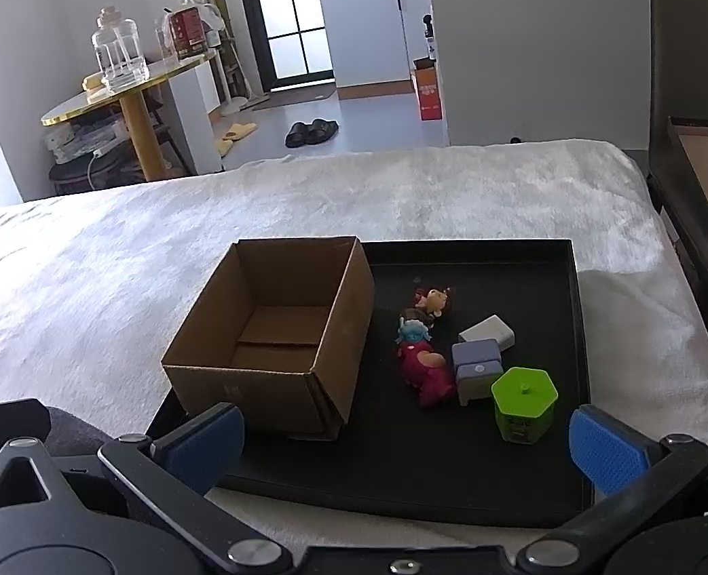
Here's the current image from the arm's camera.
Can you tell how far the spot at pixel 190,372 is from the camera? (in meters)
0.394 meters
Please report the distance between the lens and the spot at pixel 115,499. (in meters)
0.078 meters
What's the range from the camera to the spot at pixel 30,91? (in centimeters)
154.7 centimeters
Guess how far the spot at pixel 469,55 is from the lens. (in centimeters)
153.8 centimeters
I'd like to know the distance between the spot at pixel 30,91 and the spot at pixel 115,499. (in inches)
81.0 inches
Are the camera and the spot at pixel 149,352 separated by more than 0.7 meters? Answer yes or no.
No
